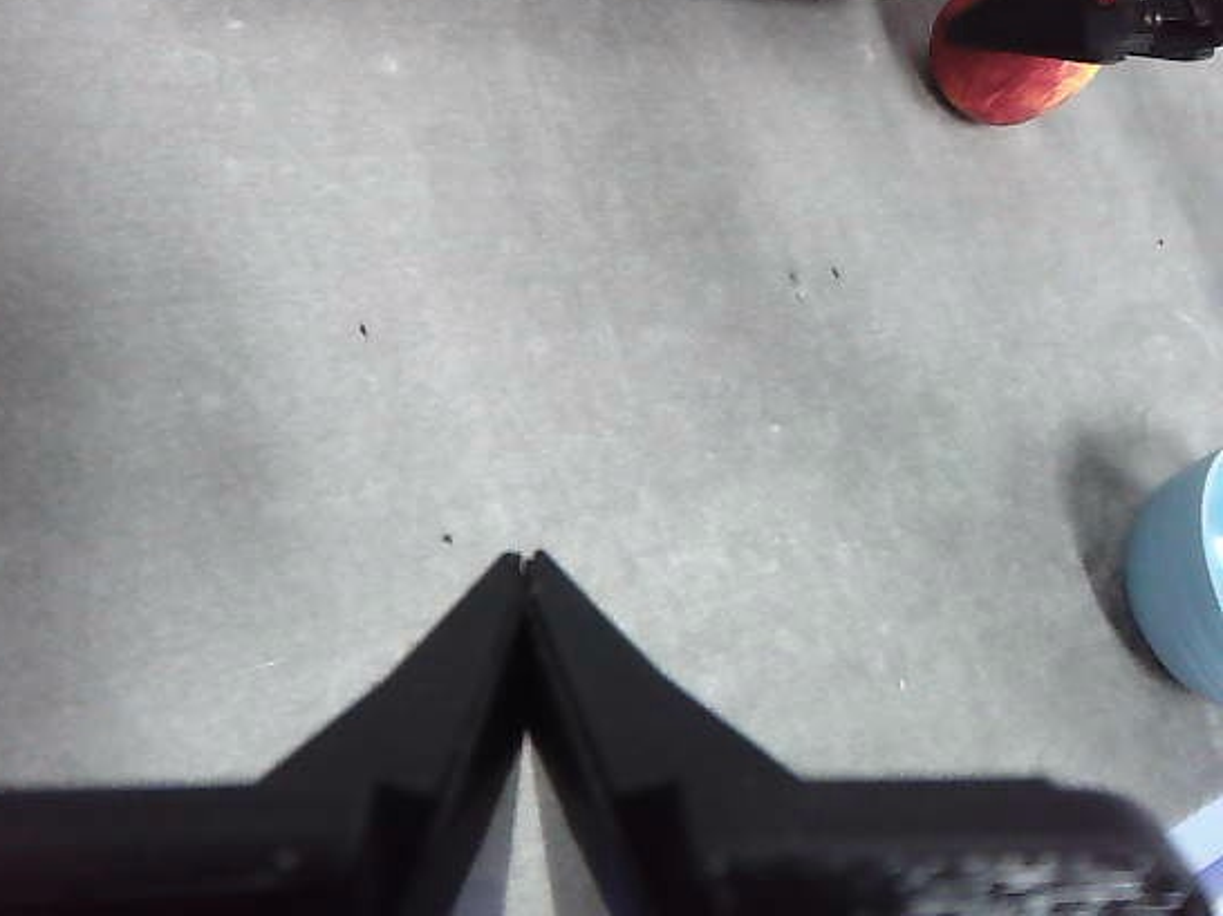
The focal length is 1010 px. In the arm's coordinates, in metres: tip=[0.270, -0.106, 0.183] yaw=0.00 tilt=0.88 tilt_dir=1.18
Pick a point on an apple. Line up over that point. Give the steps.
Apple: pixel (991, 86)
Where the gripper would land: (262, 728)
Offset right in the picture ≈ 0.304 m
Offset up in the picture ≈ 0.295 m
Picture right, in the arm's axes = (cos(yaw), sin(yaw)) = (cos(0.00), sin(0.00)) = (1.000, 0.000)
Picture up, in the arm's axes = (-sin(yaw), cos(yaw)) = (0.000, 1.000)
Move = offset right × picture right + offset up × picture up = 0.304 × (1.000, 0.000) + 0.295 × (0.000, 1.000) = (0.304, 0.295) m
Goal = tip + move = (0.270, -0.106) + (0.304, 0.295) = (0.574, 0.189) m
Length of the move = √(0.304² + 0.295²) = 0.424 m
Lined up before the move (within 0.02 m)? 0.424 ≥ 0.02, so no
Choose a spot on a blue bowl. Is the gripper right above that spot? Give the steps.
Blue bowl: pixel (1174, 540)
Where the gripper would land: (262, 728)
Offset right in the picture ≈ 0.348 m
Offset up in the picture ≈ 0.080 m
Picture right, in the arm's axes = (cos(yaw), sin(yaw)) = (cos(0.00), sin(0.00)) = (1.000, 0.000)
Picture up, in the arm's axes = (-sin(yaw), cos(yaw)) = (0.000, 1.000)
Move = offset right × picture right + offset up × picture up = 0.348 × (1.000, 0.000) + 0.080 × (0.000, 1.000) = (0.348, 0.080) m
Goal = tip + move = (0.270, -0.106) + (0.348, 0.080) = (0.618, -0.026) m
Length of the move = √(0.348² + 0.080²) = 0.357 m
Lined up (within 0.02 m)? 0.357 ≥ 0.02, so no
